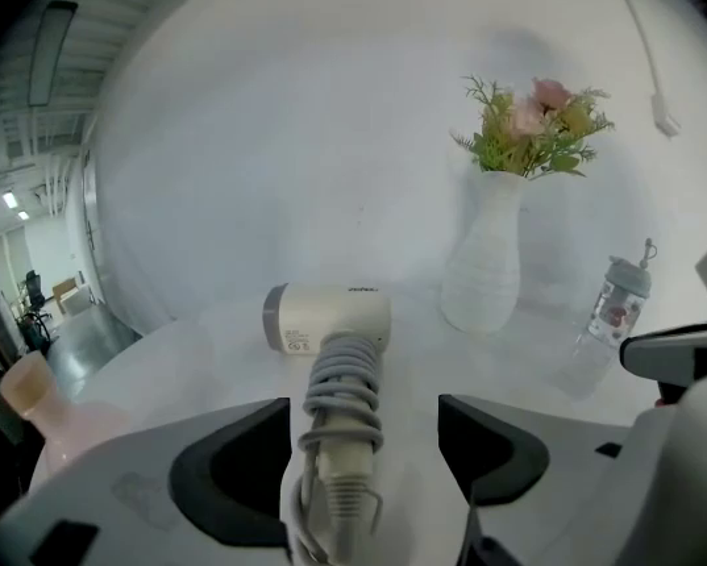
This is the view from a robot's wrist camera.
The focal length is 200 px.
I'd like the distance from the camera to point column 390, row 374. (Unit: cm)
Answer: Around 16.9 cm.
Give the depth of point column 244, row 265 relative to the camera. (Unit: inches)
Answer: It's 20.9 in away.
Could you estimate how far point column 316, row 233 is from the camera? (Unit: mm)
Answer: The depth is 438 mm.
